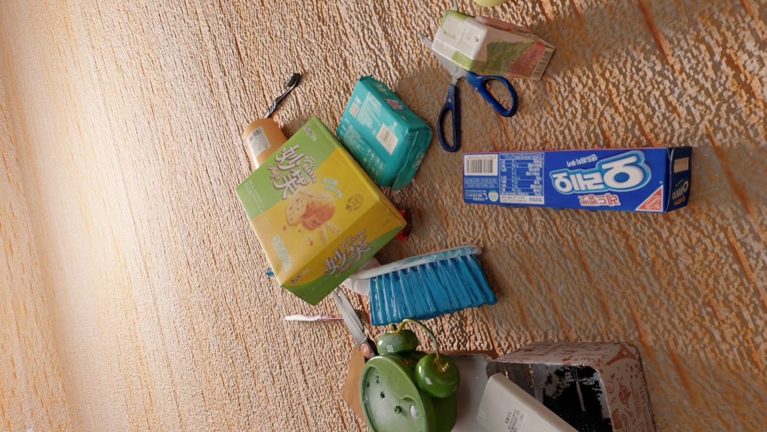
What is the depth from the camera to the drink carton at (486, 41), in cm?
52.5
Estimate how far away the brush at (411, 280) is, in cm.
68.7
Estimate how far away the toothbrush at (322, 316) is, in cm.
86.5
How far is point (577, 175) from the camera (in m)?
0.49
